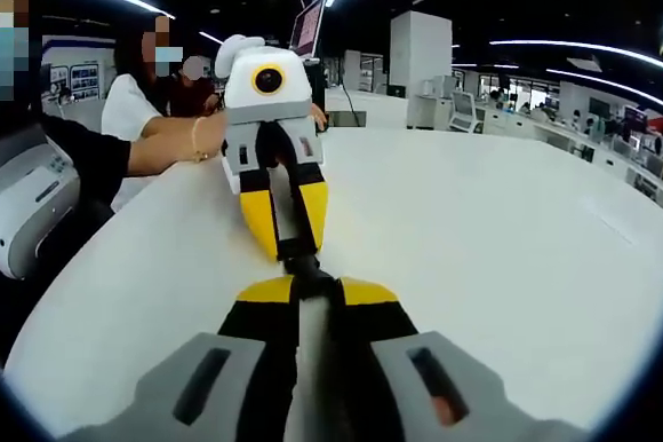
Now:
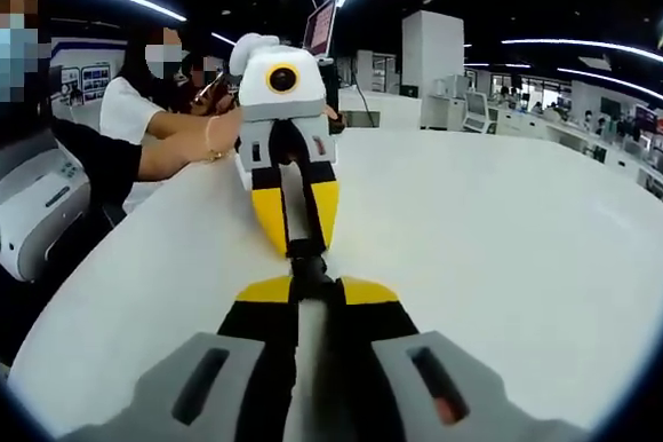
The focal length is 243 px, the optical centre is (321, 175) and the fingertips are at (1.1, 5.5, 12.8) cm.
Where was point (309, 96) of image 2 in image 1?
[295, 98]
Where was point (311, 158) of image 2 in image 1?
[298, 160]
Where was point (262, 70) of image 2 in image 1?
[248, 71]
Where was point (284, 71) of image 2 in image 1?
[269, 72]
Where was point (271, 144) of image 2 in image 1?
[258, 147]
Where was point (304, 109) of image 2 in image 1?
[290, 110]
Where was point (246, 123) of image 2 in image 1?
[232, 125]
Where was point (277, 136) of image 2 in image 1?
[263, 139]
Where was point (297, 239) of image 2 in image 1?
[287, 239]
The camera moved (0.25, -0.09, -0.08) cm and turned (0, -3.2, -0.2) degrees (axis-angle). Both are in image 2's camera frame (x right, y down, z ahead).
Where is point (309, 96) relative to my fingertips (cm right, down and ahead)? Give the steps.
In image 1: (295, 98)
Lens distortion: small
With the camera's turn undone = (295, 98) rotated by (0, 3.2, 0.2) degrees = (309, 98)
Disparity in y = 98 − 96 = 2 px, too small to triangulate
Depth by eye ≈ 17.7 cm
Right of the camera ≈ -0.9 cm
Down from the camera ≈ -6.0 cm
From the fingertips = (right, down, depth) − fingertips = (-0.9, -6.0, 17.7) − (1.1, 5.5, 12.8) = (-2.0, -11.5, 4.9) cm
Between the fingers? no
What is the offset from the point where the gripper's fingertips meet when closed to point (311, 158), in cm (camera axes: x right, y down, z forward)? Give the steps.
In image 1: (298, 160)
Lens distortion: small
With the camera's turn undone = (298, 160) rotated by (0, 3.2, 0.2) degrees = (312, 160)
Disparity in y = 160 − 158 = 2 px, too small to triangulate
Depth by eye ≈ 19.2 cm
Right of the camera = (x − centre x) × depth ÷ focal length = (311 − 321) × 19.2 ÷ 243 = -0.8 cm
Down from the camera = (y − centre y) × depth ÷ focal length = (158 − 175) × 19.2 ÷ 243 = -1.3 cm
From the fingertips = (right, down, depth) − fingertips = (-0.8, -1.3, 19.2) − (1.1, 5.5, 12.8) = (-1.9, -6.8, 6.4) cm
Between the fingers? no
